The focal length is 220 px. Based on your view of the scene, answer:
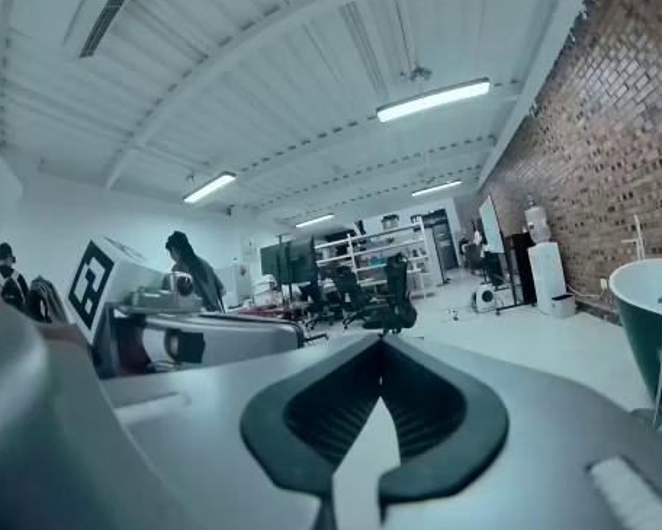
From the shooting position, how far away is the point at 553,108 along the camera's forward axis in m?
1.05

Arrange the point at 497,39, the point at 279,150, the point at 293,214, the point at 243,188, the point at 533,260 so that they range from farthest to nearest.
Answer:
1. the point at 293,214
2. the point at 243,188
3. the point at 279,150
4. the point at 533,260
5. the point at 497,39

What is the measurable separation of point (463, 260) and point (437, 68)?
4.31m

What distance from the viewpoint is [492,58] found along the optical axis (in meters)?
1.24

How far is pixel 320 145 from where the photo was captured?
2.80 metres

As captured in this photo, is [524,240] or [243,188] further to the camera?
[243,188]

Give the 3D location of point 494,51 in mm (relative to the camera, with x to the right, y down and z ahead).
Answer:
(1539, -2134, 1140)

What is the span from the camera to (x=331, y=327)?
13.995 feet

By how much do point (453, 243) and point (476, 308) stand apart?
2.37 m

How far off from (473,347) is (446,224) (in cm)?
362.2

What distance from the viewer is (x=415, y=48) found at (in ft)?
4.28

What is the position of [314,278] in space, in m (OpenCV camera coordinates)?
(-0.253, 0.199, 3.379)

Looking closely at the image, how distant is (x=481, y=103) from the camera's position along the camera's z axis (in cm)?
183.3

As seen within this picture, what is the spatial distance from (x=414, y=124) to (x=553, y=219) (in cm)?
232.9

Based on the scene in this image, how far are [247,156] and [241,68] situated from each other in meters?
1.56

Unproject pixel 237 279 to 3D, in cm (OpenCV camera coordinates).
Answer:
(-176.3, 29.8, 416.7)

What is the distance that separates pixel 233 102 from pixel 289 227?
4077mm

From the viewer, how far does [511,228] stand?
320.1 centimetres

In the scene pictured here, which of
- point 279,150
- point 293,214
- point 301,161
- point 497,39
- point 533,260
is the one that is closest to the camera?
point 497,39

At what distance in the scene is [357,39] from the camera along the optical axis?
127.4 centimetres

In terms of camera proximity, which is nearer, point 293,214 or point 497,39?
point 497,39

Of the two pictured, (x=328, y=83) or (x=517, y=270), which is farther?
(x=517, y=270)

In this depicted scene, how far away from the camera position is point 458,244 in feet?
15.23
